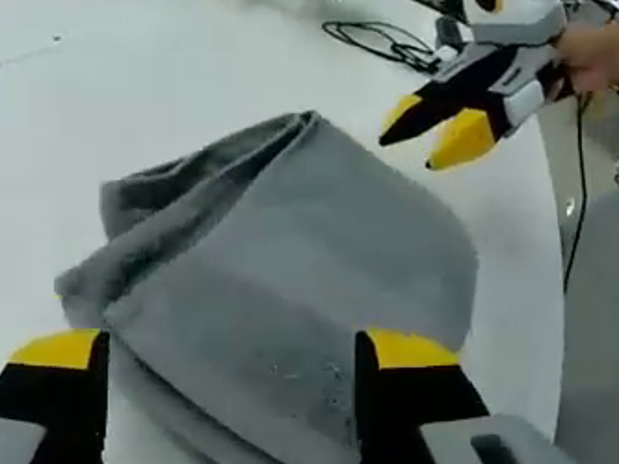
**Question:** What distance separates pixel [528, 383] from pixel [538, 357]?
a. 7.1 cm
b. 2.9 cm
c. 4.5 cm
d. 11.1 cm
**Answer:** b. 2.9 cm

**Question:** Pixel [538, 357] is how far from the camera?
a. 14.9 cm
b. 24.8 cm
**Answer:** b. 24.8 cm

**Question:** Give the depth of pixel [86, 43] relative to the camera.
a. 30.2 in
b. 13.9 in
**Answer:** b. 13.9 in

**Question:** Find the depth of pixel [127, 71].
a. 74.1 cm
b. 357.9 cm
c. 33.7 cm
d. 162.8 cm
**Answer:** c. 33.7 cm

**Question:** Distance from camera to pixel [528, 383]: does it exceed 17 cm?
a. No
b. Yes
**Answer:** b. Yes

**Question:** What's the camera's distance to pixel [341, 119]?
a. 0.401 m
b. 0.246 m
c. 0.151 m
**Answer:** a. 0.401 m

